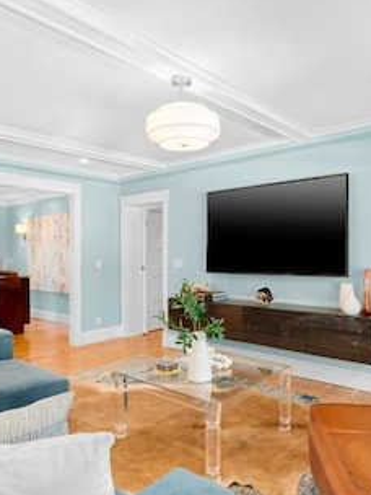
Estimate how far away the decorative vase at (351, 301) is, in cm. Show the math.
Edges: (350, 282), (350, 316)
Real size ~ 30.3 cm
Size in pixels = 316 - 282 = 34 px
Focal length ~ 410 px
Depth = focal length * real size / size in pixels = 410 * 30.3 / 34 = 365.4 cm
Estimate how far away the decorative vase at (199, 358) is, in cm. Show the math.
Edges: (200, 333), (199, 383)
Real size ~ 32.7 cm
Size in pixels = sqrt((200 - 199)**2 + (383 - 333)**2) = 50 px
Depth = focal length * real size / size in pixels = 410 * 32.7 / 50 = 268.1 cm
